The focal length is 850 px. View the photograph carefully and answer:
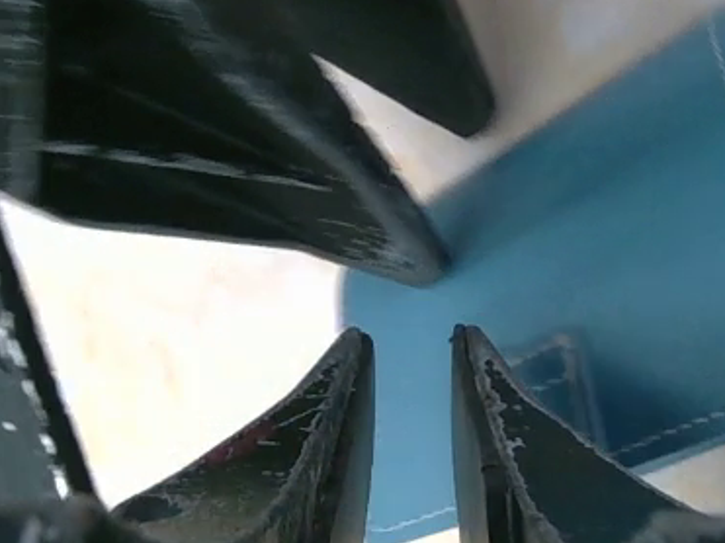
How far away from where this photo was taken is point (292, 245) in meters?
0.167

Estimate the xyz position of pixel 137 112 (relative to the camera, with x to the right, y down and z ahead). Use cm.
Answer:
(-3.7, -2.6, 14.1)

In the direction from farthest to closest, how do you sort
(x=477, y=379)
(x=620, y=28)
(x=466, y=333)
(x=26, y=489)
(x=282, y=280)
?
(x=26, y=489)
(x=282, y=280)
(x=620, y=28)
(x=466, y=333)
(x=477, y=379)

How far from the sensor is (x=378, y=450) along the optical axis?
173 mm

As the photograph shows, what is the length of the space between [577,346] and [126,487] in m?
0.218

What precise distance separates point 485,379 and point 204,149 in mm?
63

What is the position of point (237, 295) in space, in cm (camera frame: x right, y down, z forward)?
(-3.7, 0.7, 26.3)

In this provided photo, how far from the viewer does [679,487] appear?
0.181m

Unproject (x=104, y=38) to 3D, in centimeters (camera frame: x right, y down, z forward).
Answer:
(-3.9, -3.6, 13.0)

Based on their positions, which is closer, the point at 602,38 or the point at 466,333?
the point at 466,333

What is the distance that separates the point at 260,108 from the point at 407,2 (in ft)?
0.196

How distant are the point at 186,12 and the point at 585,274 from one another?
0.261 ft

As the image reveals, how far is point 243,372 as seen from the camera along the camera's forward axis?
0.265 metres

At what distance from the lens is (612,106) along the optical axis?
15.2 cm

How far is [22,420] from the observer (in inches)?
13.77

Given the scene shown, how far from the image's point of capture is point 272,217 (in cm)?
16.4

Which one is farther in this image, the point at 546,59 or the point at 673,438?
the point at 546,59

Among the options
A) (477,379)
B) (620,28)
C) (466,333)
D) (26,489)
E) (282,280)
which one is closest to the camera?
(477,379)

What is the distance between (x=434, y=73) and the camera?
0.602ft

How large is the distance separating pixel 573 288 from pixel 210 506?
0.291ft

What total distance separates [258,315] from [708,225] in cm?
15.5

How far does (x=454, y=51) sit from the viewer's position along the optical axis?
17.7 centimetres

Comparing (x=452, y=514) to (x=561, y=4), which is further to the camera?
(x=561, y=4)
